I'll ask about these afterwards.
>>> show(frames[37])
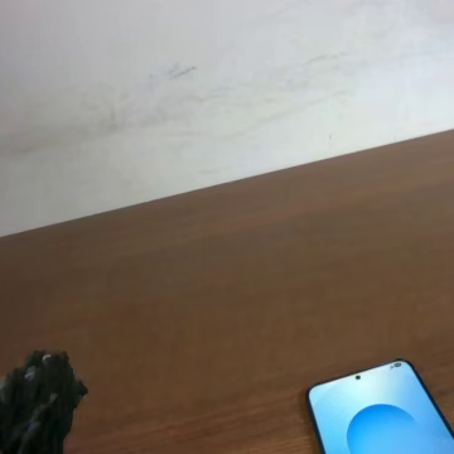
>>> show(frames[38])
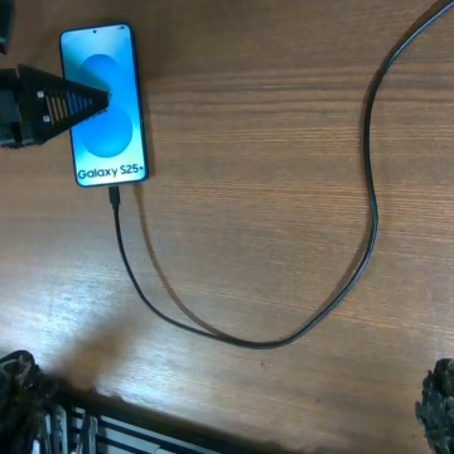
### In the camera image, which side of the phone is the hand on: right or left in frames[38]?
Right

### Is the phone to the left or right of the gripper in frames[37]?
Right

